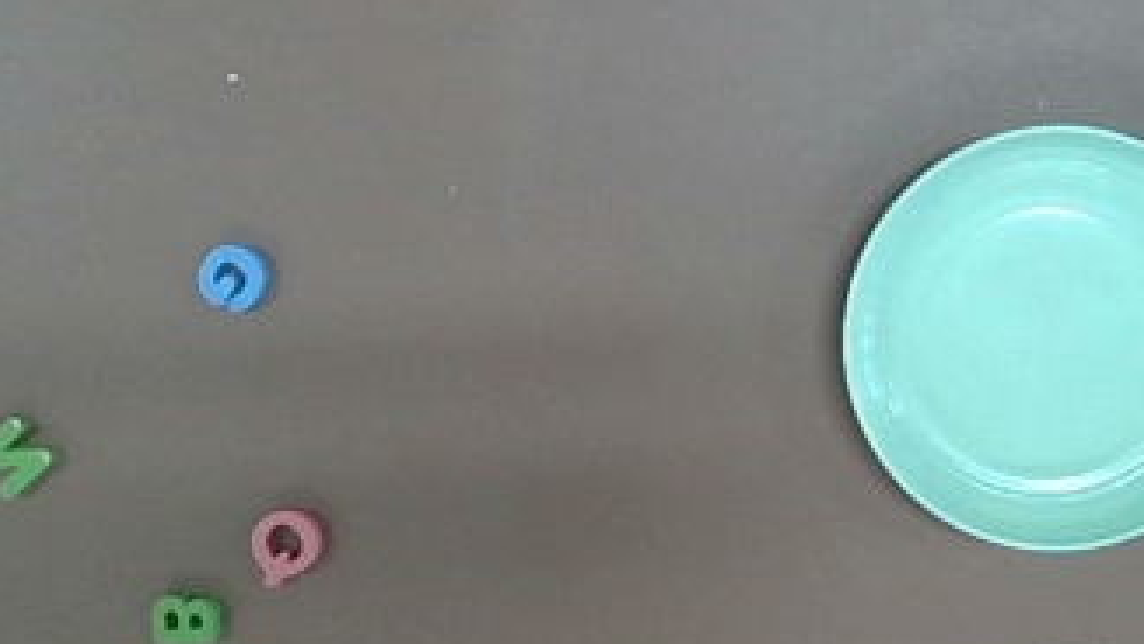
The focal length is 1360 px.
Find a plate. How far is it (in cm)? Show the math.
Position in the image: (1061, 323)
Endpoints: (1058, 127), (1058, 547)
Apparent size = 547 - 127 = 420 px
True size: about 19.6 cm
Depth = focal length * true size / apparent size = 1360 * 19.6 / 420 = 63.5 cm
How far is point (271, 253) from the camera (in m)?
0.65
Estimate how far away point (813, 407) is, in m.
0.65
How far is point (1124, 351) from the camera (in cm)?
63.8
